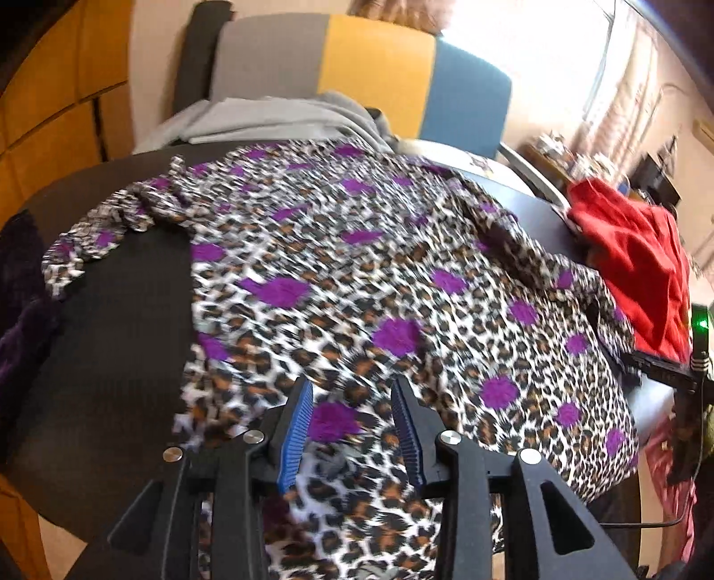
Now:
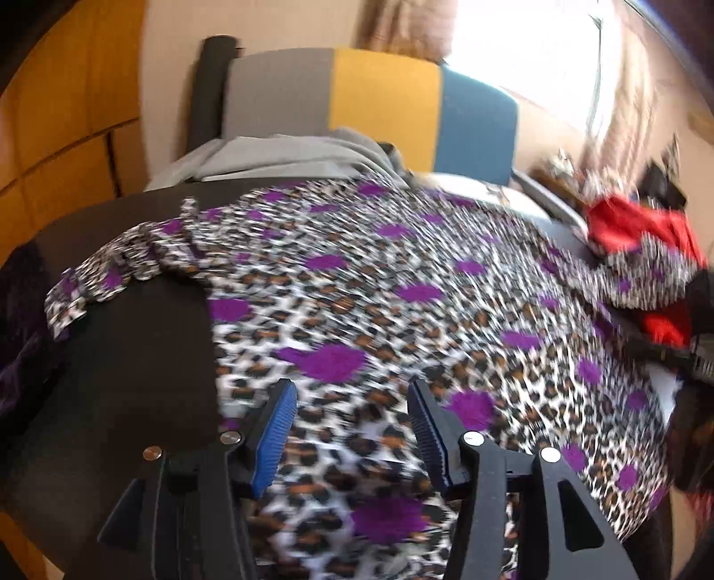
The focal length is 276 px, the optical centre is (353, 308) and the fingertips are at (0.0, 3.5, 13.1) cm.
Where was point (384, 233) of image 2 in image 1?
[347, 189]
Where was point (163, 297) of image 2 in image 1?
[153, 245]
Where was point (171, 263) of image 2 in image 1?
[163, 212]
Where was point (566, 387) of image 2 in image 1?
[495, 324]
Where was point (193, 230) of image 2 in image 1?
[181, 184]
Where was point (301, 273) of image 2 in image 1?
[270, 225]
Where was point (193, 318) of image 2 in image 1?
[177, 261]
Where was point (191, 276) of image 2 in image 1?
[178, 223]
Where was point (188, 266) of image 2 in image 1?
[176, 215]
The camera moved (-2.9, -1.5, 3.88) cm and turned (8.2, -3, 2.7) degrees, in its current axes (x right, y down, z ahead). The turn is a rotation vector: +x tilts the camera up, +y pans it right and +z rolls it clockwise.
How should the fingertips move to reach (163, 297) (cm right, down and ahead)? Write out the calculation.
Match in image 1: (153, 245)
Lens distortion: too large to triangulate
Estimated depth ≈ 19.4 cm
Right of the camera ≈ -16.2 cm
Down from the camera ≈ -0.9 cm
Offset = (right, down, depth) - fingertips = (-16.2, -0.9, 19.4) - (0.0, 3.5, 13.1) = (-16.2, -4.4, 6.3) cm
If I closed now, would that point be between the fingertips? no
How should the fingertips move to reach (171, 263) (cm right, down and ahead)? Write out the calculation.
Match in image 1: (163, 212)
Lens distortion: too large to triangulate
Estimated depth ≈ 20.2 cm
Right of the camera ≈ -16.0 cm
Down from the camera ≈ -4.0 cm
Offset = (right, down, depth) - fingertips = (-16.0, -4.0, 20.2) - (0.0, 3.5, 13.1) = (-16.0, -7.5, 7.1) cm
If I closed now, would that point be between the fingertips? no
